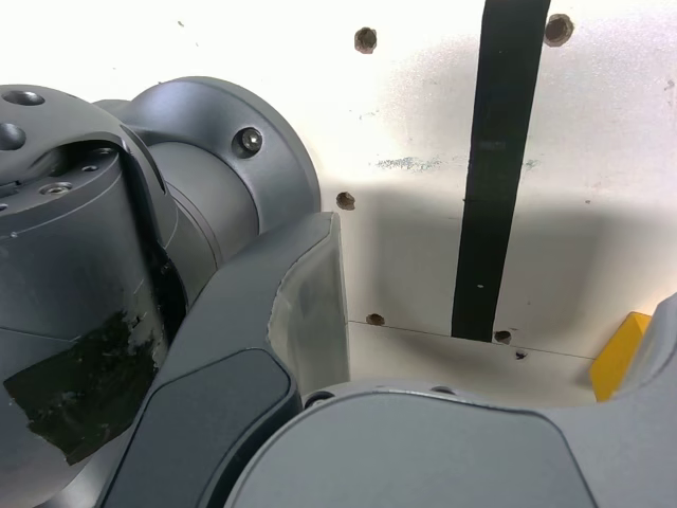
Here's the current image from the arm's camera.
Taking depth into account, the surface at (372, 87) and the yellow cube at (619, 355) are 155 millimetres apart.
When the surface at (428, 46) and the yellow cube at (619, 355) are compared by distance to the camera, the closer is the surface at (428, 46).
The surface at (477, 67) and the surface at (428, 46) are 19 millimetres apart.
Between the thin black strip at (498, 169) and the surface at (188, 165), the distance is 121 millimetres.
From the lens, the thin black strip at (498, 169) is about 162 millimetres away.
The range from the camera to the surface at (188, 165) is 157 millimetres.
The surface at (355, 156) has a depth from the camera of 176 millimetres.
